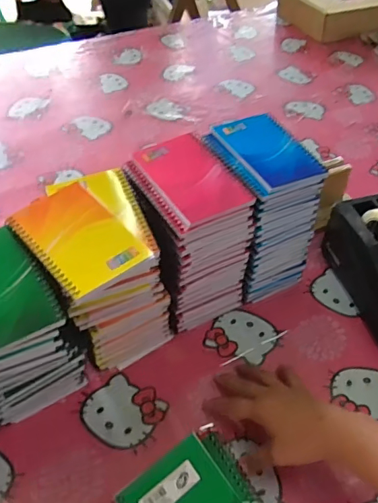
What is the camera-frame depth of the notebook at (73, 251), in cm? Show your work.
Edges: (33, 200), (109, 292)
True size parallel to the image plane ~ 11.2 cm
Size in the image = sqrt((109 - 33)**2 + (292 - 200)**2) = 119 px
Focal length ~ 470 px
Distance = focal length * true size / size in the image = 470 * 11.2 / 119 = 44.2 cm
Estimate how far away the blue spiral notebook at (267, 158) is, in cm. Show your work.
Edges: (209, 133), (325, 172)
True size parallel to the image plane ~ 14.2 cm
Size in the image = sqrt((325 - 209)**2 + (172 - 133)**2) = 122 px
Distance = focal length * true size / size in the image = 470 * 14.2 / 122 = 54.7 cm
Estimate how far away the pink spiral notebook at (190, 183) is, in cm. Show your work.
Edges: (126, 163), (254, 199)
True size parallel to the image plane ~ 14.3 cm
Size in the image = sqrt((254 - 126)**2 + (199 - 163)**2) = 133 px
Distance = focal length * true size / size in the image = 470 * 14.3 / 133 = 50.5 cm
